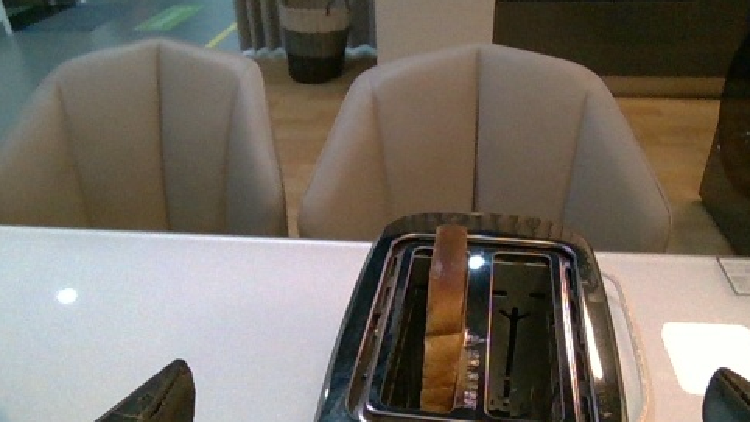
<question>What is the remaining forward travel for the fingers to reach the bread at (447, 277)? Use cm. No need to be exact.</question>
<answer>20</answer>
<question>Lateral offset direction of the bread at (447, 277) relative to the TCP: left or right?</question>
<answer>right</answer>
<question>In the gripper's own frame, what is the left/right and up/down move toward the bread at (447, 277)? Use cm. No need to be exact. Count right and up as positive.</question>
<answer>2, -11</answer>
